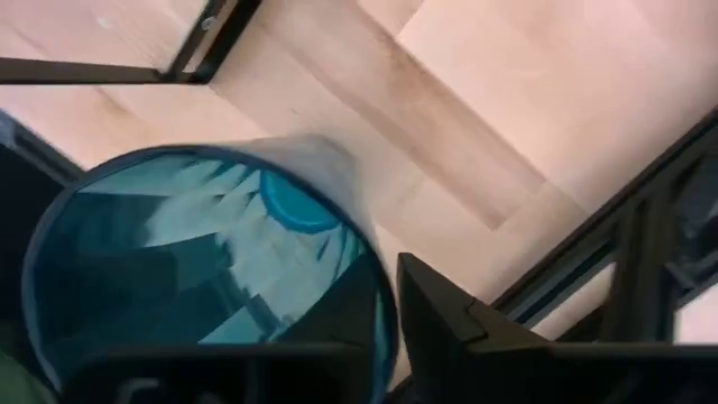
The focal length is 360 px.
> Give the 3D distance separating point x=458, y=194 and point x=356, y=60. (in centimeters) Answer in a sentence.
The direct distance between point x=458, y=194 and point x=356, y=60 works out to 10 cm.
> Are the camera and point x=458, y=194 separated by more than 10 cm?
Yes.
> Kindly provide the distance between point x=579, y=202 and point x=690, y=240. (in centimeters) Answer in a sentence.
A straight line from point x=579, y=202 to point x=690, y=240 would be 6 cm long.
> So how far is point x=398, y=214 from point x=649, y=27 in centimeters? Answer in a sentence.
The vector from point x=398, y=214 to point x=649, y=27 has a length of 17 cm.
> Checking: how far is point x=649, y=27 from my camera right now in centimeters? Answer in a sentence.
In camera coordinates, point x=649, y=27 has a depth of 19 cm.
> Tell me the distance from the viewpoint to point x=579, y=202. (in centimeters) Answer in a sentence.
Point x=579, y=202 lies at roughly 23 cm from the camera.
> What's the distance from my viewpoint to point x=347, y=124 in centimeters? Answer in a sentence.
Point x=347, y=124 lies at roughly 22 cm from the camera.
